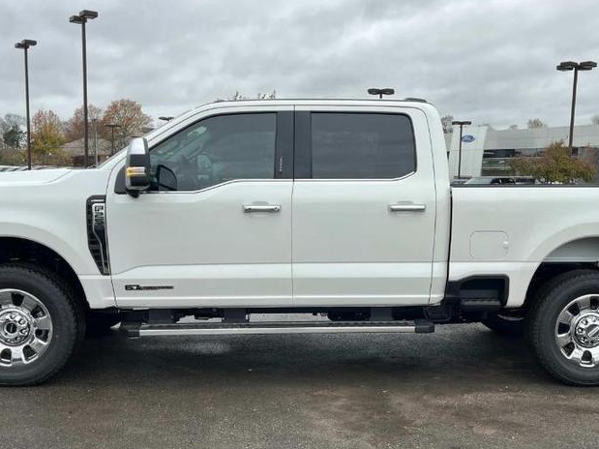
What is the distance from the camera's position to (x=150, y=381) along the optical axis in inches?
225

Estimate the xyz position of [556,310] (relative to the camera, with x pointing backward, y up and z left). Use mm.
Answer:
(-5414, -655, -1974)

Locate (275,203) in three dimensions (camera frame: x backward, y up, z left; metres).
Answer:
(-5.28, 0.15, 0.17)

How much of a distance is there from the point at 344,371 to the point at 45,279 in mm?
2459

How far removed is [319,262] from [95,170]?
5.78ft

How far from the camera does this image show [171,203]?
5.29 metres

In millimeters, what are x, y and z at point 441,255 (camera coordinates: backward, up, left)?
(-5364, -235, -1067)

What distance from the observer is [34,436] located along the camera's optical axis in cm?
453

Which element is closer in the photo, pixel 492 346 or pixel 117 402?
pixel 117 402

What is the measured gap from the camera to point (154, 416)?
16.1 ft

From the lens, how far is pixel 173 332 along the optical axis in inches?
209

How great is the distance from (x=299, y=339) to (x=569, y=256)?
279 centimetres

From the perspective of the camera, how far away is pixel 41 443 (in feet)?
14.5

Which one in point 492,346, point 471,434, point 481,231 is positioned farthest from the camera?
point 492,346

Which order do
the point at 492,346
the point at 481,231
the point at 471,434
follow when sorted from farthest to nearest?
the point at 492,346 → the point at 481,231 → the point at 471,434

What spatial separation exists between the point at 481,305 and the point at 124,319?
9.17 feet

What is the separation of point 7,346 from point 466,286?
11.4ft

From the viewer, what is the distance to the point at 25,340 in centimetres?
548

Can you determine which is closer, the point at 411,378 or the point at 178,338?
the point at 411,378

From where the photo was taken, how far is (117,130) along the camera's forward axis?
70.2 metres

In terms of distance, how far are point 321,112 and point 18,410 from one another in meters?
3.03

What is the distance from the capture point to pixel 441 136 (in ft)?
18.2
